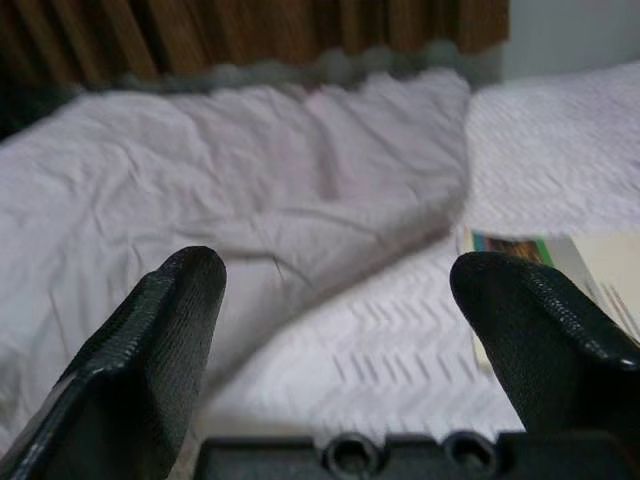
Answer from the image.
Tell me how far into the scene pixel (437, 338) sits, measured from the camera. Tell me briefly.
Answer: 37.5 cm from the camera.
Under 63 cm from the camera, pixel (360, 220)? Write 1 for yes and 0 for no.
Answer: 1
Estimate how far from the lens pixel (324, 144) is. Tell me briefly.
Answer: 73.7 cm from the camera.
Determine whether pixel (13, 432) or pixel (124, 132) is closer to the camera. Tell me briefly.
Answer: Pixel (13, 432), I think.
